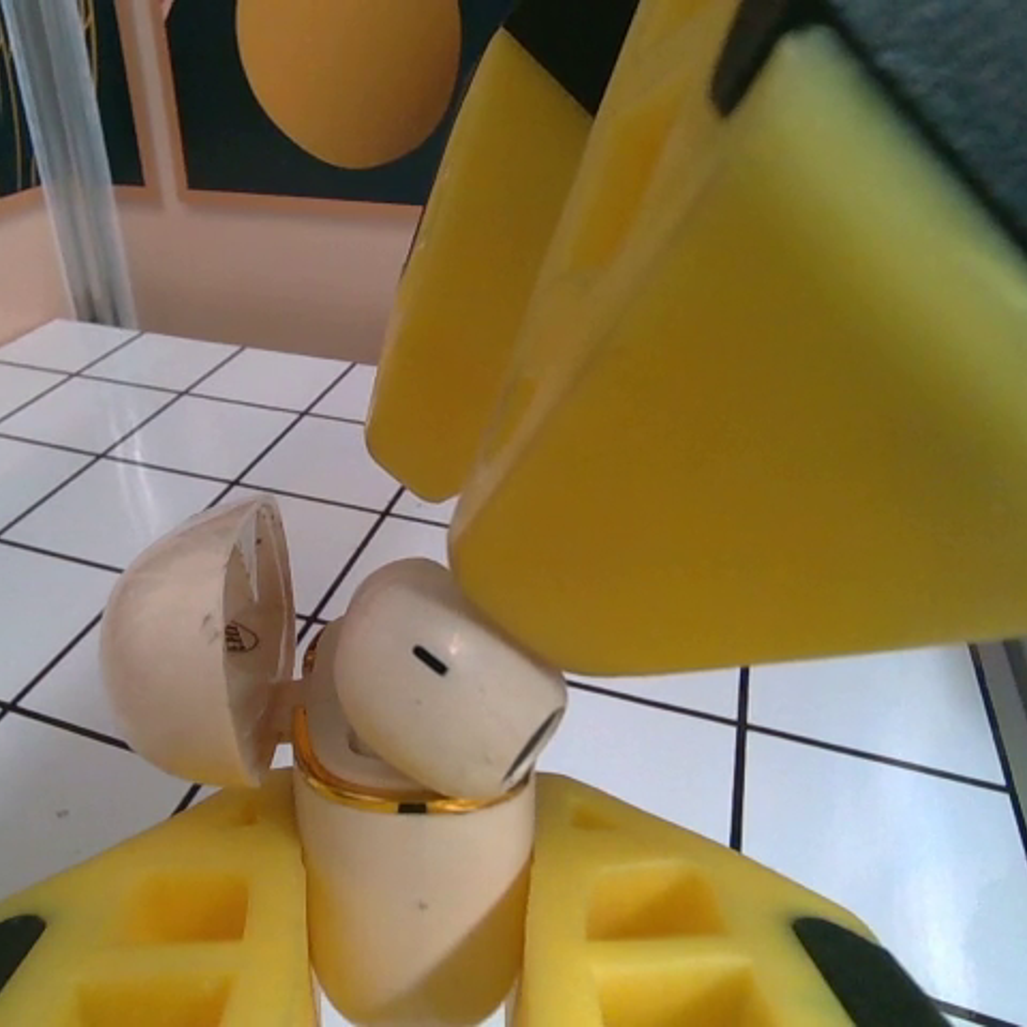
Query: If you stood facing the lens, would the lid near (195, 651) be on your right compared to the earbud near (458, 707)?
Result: yes
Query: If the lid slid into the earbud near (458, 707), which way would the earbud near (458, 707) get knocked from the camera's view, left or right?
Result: right
